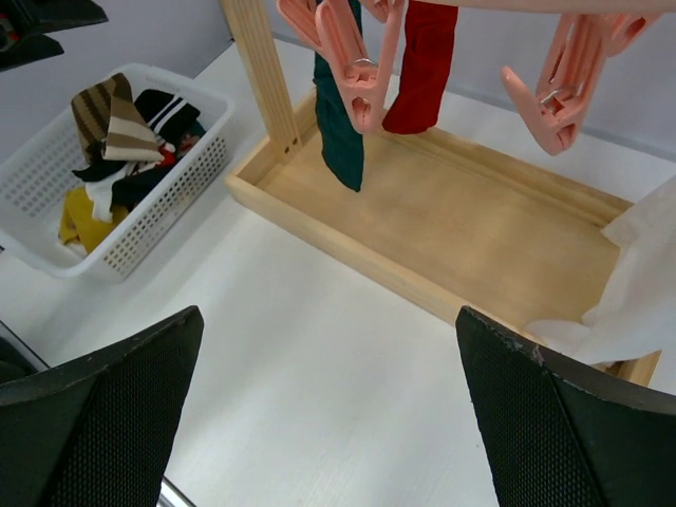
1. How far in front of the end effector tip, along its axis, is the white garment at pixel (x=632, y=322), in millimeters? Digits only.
78
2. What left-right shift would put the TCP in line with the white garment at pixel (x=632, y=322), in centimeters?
22.3 right
